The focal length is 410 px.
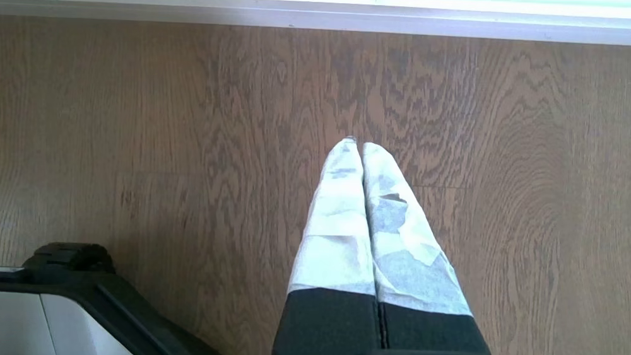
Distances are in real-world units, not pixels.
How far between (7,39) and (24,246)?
0.30 m

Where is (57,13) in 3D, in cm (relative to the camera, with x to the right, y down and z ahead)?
(-37.0, -23.6, 58.5)

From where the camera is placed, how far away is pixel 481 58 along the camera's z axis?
1.869 ft

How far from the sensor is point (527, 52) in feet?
1.86

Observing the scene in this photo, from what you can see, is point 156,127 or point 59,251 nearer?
point 59,251

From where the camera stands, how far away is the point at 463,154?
1.872 ft

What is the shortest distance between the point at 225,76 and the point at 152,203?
0.688 feet

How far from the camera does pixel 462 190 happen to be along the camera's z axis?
57.1cm

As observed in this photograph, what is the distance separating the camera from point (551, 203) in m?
0.57

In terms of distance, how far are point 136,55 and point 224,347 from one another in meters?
0.44

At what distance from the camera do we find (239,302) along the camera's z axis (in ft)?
1.91

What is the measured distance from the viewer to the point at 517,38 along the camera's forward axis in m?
0.57

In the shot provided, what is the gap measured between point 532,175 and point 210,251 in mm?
469

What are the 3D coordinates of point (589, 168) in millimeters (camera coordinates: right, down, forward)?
(388, -13, 565)

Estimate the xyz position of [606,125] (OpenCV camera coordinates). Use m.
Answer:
(0.413, -0.074, 0.564)

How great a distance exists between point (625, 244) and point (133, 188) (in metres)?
0.71

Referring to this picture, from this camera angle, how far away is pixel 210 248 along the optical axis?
0.58 meters

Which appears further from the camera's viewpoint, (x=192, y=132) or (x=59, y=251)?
(x=192, y=132)

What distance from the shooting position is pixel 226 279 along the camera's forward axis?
58.2 cm

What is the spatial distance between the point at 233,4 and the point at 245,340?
1.524 feet
